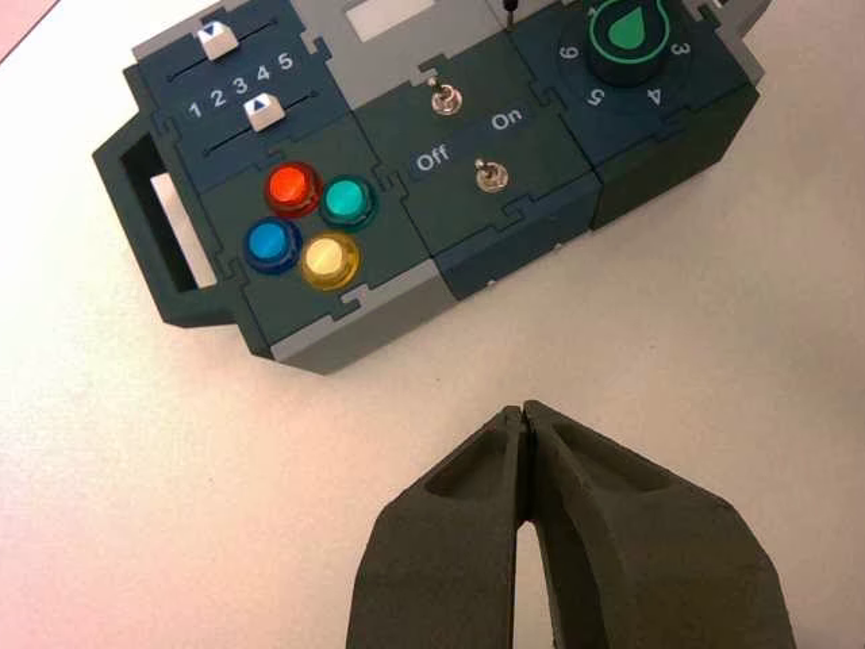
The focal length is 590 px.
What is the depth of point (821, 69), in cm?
40.6
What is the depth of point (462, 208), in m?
0.316
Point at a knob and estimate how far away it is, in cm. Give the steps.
Pixel: (630, 26)
Endpoints: (587, 43), (668, 43)
Apparent span = 668 - 587 = 81 px
Actual span ≈ 4.2 cm
Distance from the camera = focal length * actual span / apparent span = 590 * 4.2 / 81 = 30.6 cm
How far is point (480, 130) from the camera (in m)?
0.323
